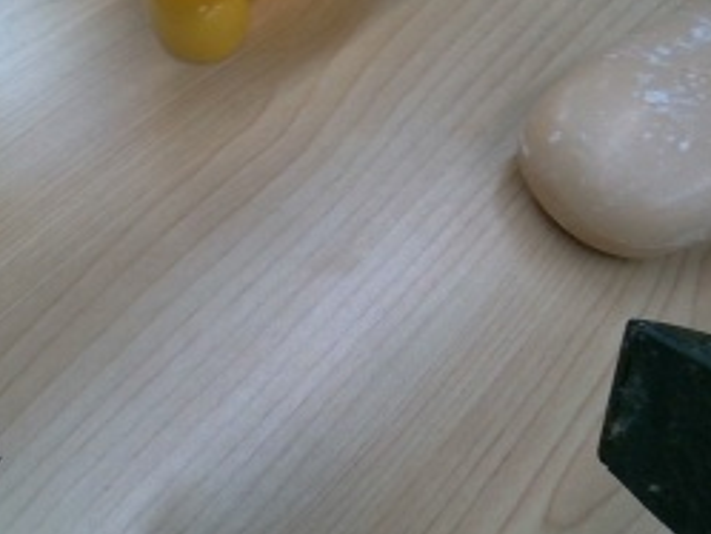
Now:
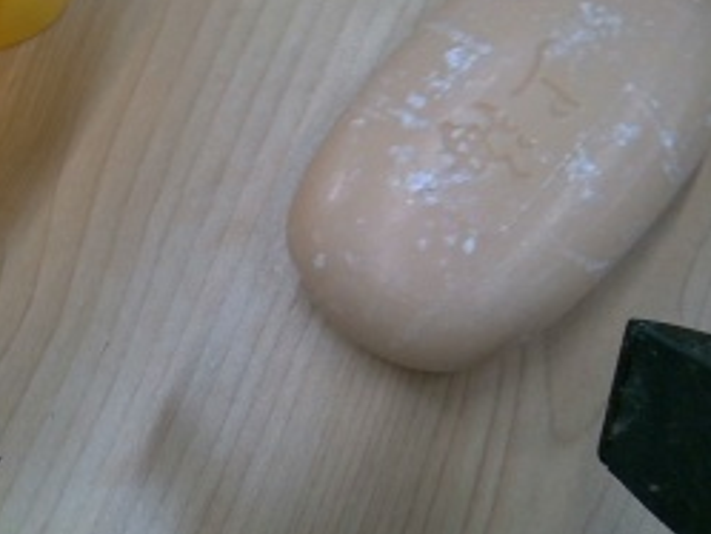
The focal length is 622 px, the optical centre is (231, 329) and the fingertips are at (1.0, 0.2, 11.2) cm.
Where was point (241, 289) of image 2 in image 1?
[459, 170]
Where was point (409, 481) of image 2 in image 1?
[564, 334]
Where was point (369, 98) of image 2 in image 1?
[623, 44]
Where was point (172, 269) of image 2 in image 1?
[407, 141]
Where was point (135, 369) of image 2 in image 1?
[358, 198]
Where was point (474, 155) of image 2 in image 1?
[702, 92]
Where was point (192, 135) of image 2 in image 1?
[448, 60]
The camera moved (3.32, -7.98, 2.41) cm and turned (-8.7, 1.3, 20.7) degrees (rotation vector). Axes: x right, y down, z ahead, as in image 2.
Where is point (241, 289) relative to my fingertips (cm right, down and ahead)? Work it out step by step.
Match in image 1: (459, 170)
Lens distortion: small
Corrected for the turn = (459, 170) rotated by (8.7, -1.3, -20.7) degrees = (365, -6)
Parallax in y = -6 - 289 = -295 px
Pixels from centre = -6 - 329 = -335 px
Depth = (focal length * move down - pixels from centre * move ahead) / parallax = (622 * (-7.98) - (-335) * 2.41) / (-295) = (-4963.56 - (-807.35)) / (-295) = -4156.21 / (-295) = 14.1 cm
Right of the camera = (x - centre x) * depth / focal length = (241 - 231) * 14.1 / 622 = 0.2 cm
Down from the camera = (y - centre y) * depth / focal length = (289 - 329) * 14.1 / 622 = -0.9 cm
Offset = (right, down, depth) - fingertips = (0.2, -0.9, 14.1) - (1.0, 0.2, 11.2) = (-0.8, -1.1, 2.9) cm
Between the fingers? no
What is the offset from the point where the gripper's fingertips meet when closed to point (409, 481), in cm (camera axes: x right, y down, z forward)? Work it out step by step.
Match in image 1: (564, 334)
Lens distortion: small
Corrected for the turn = (564, 334) rotated by (8.7, -1.3, -20.7) degrees = (517, 124)
Parallax in y = 124 - 481 = -357 px
Pixels from centre = 124 - 329 = -205 px
Depth = (focal length * move down - pixels from centre * move ahead) / parallax = (622 * (-7.98) - (-205) * 2.41) / (-357) = (-4963.56 - (-494.05)) / (-357) = -4469.51 / (-357) = 12.5 cm
Right of the camera = (x - centre x) * depth / focal length = (409 - 231) * 12.5 / 622 = 3.6 cm
Down from the camera = (y - centre y) * depth / focal length = (481 - 329) * 12.5 / 622 = 3.1 cm
Offset = (right, down, depth) - fingertips = (3.6, 3.1, 12.5) - (1.0, 0.2, 11.2) = (2.6, 2.9, 1.3) cm
Between the fingers? no
